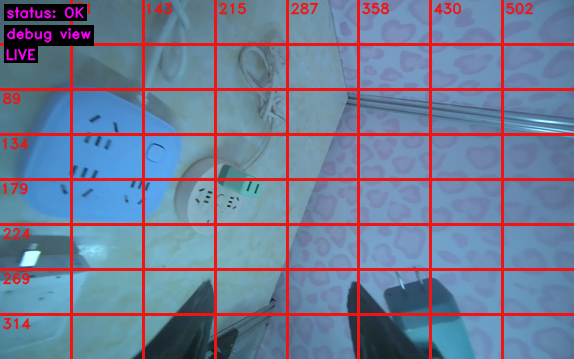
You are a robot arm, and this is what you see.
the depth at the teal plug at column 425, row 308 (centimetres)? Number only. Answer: 13.5
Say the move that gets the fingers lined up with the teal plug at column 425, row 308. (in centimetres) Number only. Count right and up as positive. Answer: (9.9, -4.5)
